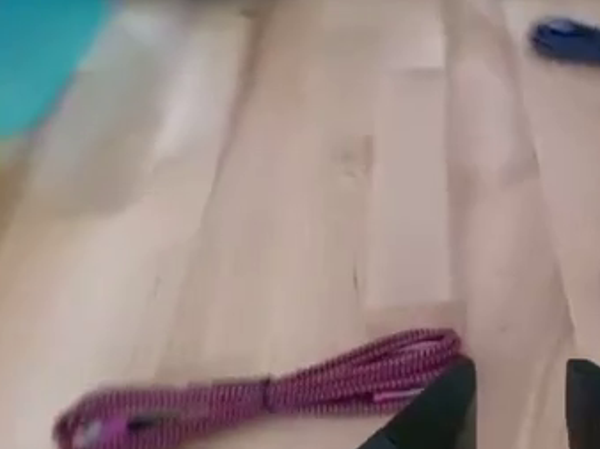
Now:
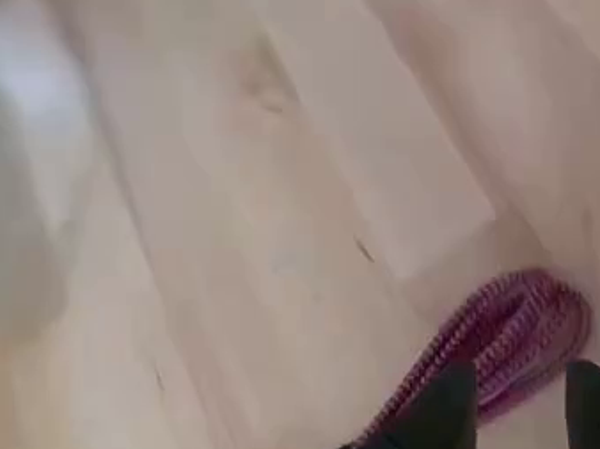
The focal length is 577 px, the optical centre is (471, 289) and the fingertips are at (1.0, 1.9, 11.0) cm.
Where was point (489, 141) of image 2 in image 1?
[471, 259]
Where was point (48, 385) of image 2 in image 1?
[66, 252]
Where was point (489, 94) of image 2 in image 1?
[485, 235]
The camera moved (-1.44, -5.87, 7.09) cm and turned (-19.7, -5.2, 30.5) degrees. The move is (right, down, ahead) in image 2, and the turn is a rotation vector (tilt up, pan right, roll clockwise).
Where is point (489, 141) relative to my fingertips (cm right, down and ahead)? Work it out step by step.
Same point in image 1: (471, 259)
Lens distortion: small
With the camera's turn undone = (471, 259) rotated by (19.7, 5.2, -30.5) degrees = (452, 48)
Parallax in y = 48 - 141 = -93 px
Pixels from centre = 48 - 289 = -241 px
Depth = (focal length * move down - pixels from centre * move ahead) / parallax = (577 * (-5.87) - (-241) * 7.09) / (-93) = (-3386.99 - (-1708.69)) / (-93) = -1678.3 / (-93) = 18.0 cm
Right of the camera = (x - centre x) * depth / focal length = (489 - 471) * 18.0 / 577 = 0.6 cm
Down from the camera = (y - centre y) * depth / focal length = (141 - 289) * 18.0 / 577 = -4.6 cm
Offset = (right, down, depth) - fingertips = (0.6, -4.6, 18.0) - (1.0, 1.9, 11.0) = (-0.4, -6.5, 7.0) cm
Between the fingers? no
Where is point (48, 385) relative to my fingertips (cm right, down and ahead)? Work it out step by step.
Same point in image 1: (66, 252)
Lens distortion: small
With the camera's turn undone = (66, 252) rotated by (19.7, 5.2, -30.5) degrees = (117, 257)
Parallax in y = 257 - 385 = -128 px
Pixels from centre = 257 - 289 = -32 px
Depth = (focal length * move down - pixels from centre * move ahead) / parallax = (577 * (-5.87) - (-32) * 7.09) / (-128) = (-3386.99 - (-226.88)) / (-128) = -3160.11 / (-128) = 24.7 cm
Right of the camera ~ -18.3 cm
Down from the camera ~ 4.2 cm
Offset = (right, down, depth) - fingertips = (-18.3, 4.2, 24.7) - (1.0, 1.9, 11.0) = (-19.3, 2.3, 13.7) cm
Between the fingers? no
